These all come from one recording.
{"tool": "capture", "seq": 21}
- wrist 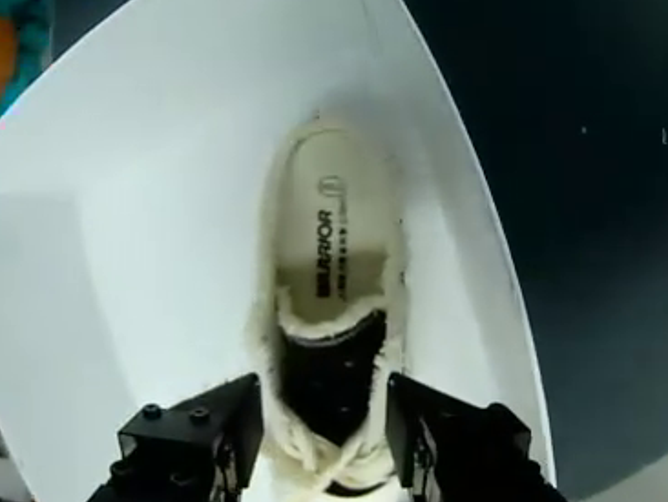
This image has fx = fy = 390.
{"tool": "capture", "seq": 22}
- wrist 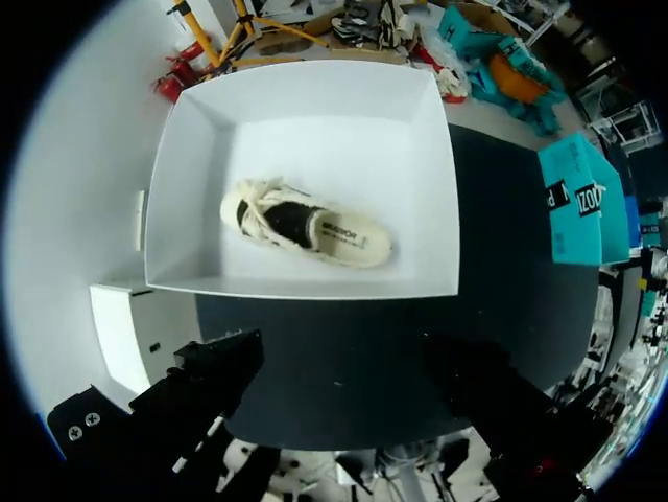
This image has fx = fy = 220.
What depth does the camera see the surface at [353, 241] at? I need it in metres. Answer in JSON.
{"value_m": 0.315}

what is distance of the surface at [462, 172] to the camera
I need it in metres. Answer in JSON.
{"value_m": 0.346}

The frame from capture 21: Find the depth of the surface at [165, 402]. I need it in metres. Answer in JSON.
{"value_m": 0.285}

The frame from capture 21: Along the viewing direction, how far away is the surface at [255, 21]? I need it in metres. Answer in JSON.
{"value_m": 0.166}

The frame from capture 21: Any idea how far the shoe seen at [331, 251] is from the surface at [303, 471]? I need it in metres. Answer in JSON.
{"value_m": 0.125}

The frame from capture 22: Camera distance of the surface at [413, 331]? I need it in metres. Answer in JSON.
{"value_m": 0.347}

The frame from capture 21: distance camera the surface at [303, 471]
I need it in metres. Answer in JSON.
{"value_m": 0.180}

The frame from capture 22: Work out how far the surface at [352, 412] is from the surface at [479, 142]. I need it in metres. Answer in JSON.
{"value_m": 0.597}

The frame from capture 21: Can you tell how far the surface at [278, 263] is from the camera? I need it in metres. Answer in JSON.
{"value_m": 0.229}

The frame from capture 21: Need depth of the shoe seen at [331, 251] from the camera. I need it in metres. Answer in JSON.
{"value_m": 0.223}

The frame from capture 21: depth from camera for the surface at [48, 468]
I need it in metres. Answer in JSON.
{"value_m": 0.183}

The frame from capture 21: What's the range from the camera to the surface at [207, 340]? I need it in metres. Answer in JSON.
{"value_m": 0.272}

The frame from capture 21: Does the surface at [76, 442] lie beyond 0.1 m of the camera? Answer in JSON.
{"value": true}

